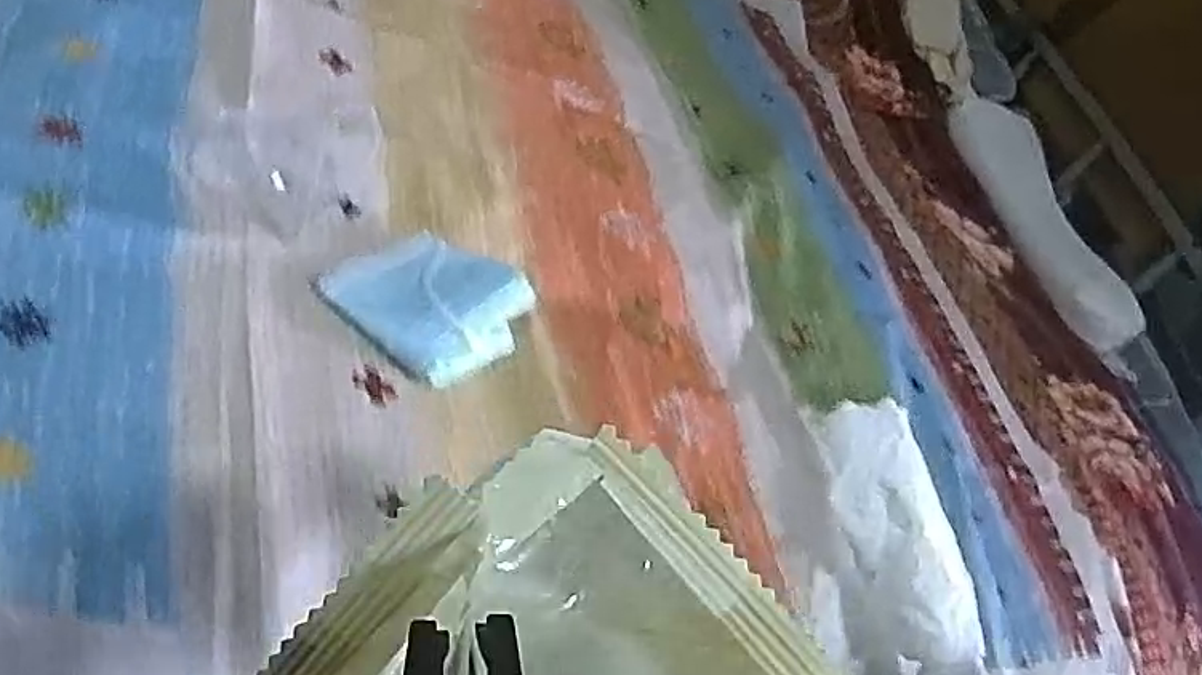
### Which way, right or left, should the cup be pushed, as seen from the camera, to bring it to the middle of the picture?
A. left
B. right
B.

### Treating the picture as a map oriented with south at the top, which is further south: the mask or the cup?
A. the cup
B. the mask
A.

